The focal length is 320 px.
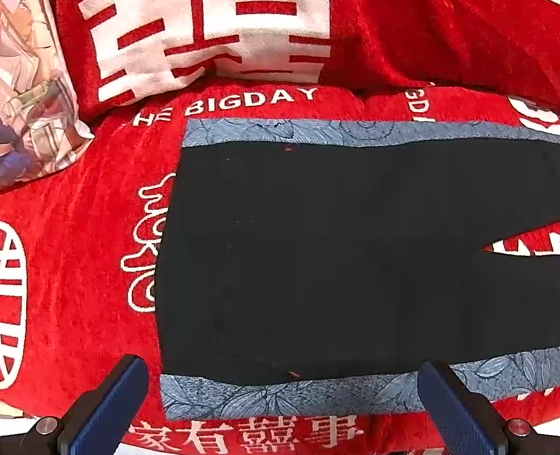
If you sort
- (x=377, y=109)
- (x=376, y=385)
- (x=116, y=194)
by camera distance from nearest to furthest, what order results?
(x=376, y=385)
(x=116, y=194)
(x=377, y=109)

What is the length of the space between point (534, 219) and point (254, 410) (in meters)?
0.408

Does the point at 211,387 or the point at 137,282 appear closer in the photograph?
the point at 211,387

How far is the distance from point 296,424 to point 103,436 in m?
0.274

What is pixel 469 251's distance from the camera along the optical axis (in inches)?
12.32

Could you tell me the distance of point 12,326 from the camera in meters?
0.322

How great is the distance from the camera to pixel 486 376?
0.866 ft

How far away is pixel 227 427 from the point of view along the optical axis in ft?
0.959

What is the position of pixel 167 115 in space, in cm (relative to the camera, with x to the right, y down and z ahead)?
(-16.5, -17.0, 43.9)

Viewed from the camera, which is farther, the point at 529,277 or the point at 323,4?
the point at 323,4

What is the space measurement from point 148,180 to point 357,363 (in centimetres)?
32.5

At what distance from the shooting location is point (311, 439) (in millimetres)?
293

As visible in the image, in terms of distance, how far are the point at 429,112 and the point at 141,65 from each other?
0.425m

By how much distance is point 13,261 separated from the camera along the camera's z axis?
1.170 feet

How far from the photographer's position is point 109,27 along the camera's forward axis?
1.132ft

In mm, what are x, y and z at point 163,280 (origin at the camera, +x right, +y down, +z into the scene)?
(-121, 53, 316)

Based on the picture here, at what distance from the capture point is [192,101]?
0.450 meters

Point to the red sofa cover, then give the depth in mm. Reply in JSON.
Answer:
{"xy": [68, 241], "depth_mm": 357}
